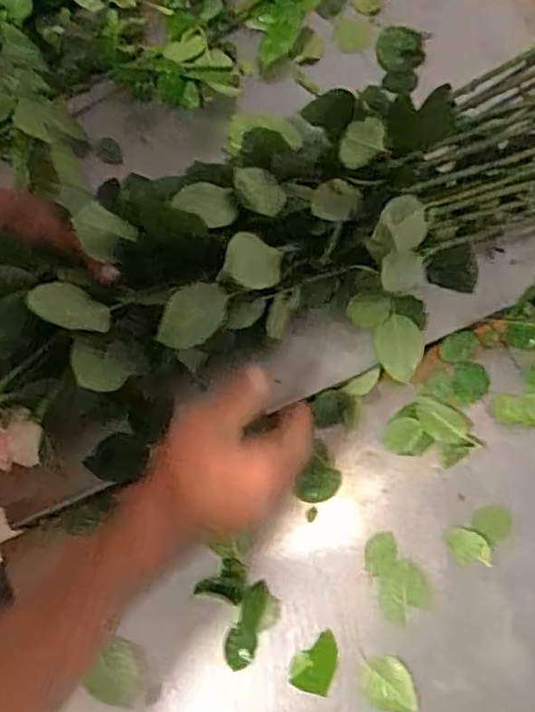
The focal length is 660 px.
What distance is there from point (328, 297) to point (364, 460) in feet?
0.502

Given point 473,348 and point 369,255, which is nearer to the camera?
point 369,255

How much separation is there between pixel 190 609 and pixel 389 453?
22.2cm

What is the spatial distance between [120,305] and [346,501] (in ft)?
0.898

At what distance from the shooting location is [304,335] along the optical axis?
1.986 ft

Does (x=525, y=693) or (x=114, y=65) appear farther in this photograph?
(x=114, y=65)

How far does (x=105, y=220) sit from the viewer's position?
49.8 centimetres

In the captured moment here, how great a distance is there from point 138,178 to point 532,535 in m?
0.488

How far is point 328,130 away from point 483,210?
167mm

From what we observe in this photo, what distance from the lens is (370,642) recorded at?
0.567 m

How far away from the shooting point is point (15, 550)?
1.795 ft

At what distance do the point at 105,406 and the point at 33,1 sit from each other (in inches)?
15.93

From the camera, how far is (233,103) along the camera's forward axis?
652mm

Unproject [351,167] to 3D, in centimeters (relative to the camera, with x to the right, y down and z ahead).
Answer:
(6.9, -15.6, 53.9)

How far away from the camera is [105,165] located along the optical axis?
0.627 m

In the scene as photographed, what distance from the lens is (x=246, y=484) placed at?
1.529ft

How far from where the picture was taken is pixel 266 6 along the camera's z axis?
26.42 inches

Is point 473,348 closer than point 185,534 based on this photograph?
No

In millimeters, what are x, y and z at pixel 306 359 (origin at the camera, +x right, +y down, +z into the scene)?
(35, 3, 606)

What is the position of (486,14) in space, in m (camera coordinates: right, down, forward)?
(0.242, -0.379, 0.720)

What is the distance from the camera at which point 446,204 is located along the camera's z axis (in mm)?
600
